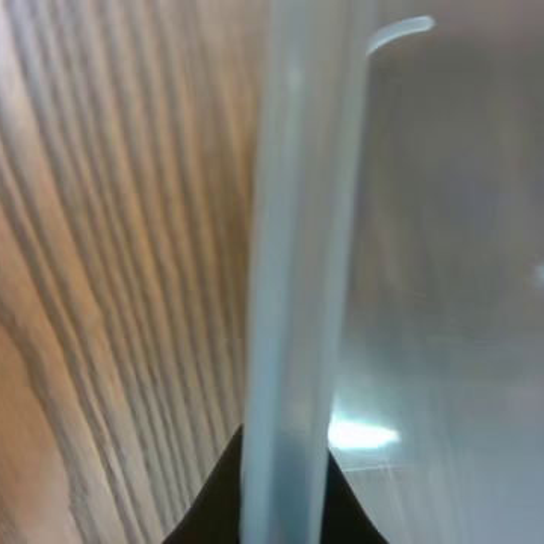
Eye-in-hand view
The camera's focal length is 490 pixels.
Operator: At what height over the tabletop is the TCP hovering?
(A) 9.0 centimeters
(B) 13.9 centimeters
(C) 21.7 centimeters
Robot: A
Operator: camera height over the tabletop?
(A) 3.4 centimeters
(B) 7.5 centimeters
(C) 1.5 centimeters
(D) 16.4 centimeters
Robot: D
